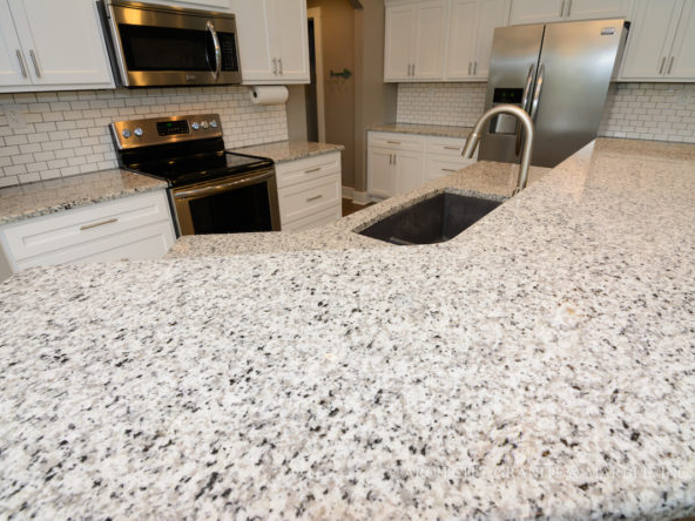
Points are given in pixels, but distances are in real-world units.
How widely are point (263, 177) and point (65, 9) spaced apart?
1.28 m

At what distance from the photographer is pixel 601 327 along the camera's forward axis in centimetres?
45

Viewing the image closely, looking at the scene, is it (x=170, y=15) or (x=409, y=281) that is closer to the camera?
(x=409, y=281)

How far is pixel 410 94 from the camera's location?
15.1ft

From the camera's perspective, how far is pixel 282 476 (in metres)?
0.28

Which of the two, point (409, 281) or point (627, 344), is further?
point (409, 281)

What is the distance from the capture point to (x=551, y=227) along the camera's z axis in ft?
2.55

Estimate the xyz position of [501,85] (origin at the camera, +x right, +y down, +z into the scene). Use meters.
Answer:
(1.35, -1.54, 3.32)

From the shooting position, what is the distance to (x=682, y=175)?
1.23 m

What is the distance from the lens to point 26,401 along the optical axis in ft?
1.17

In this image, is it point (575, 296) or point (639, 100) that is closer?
point (575, 296)

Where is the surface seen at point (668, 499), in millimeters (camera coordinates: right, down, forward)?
(232, 173, 273)

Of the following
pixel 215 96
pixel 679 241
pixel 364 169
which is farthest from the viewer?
pixel 364 169

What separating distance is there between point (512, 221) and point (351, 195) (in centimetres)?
417

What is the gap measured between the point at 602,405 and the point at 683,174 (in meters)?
1.33

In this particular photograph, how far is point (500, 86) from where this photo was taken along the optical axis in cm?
333

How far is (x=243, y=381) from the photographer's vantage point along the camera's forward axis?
38 cm

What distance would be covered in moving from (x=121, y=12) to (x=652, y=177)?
101 inches

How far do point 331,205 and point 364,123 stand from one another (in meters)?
1.59

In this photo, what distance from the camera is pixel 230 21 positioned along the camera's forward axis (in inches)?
99.7

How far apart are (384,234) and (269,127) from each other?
7.57 feet

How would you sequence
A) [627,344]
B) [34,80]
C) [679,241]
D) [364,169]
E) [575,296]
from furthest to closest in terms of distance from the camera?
1. [364,169]
2. [34,80]
3. [679,241]
4. [575,296]
5. [627,344]

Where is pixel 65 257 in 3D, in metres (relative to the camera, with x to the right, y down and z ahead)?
(-1.37, -0.01, 1.86)
